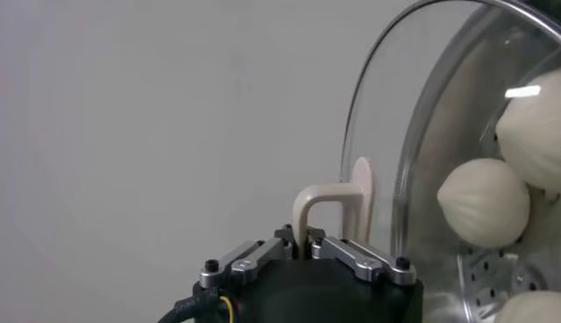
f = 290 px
Can you measure the baozi at (484, 202) to the spot at (202, 210), in millimetres? Reply in plain English. About 426 millimeters, straight-line.
Can you measure the spot at (493, 227) to the spot at (164, 88), in millimetres? Reply in plain English. About 510 millimeters, straight-line.
Can you measure the spot at (341, 88) to the spot at (173, 29), in millimetres? Reply in plain English. About 312 millimeters, straight-line.
Can you measure the spot at (261, 237) to the spot at (229, 110), in millimetres? Reply in plain English. About 232 millimeters, straight-line.
Camera-to-baozi at (484, 202) range, in millimetres? Reply in plain English. That's 232 millimeters.
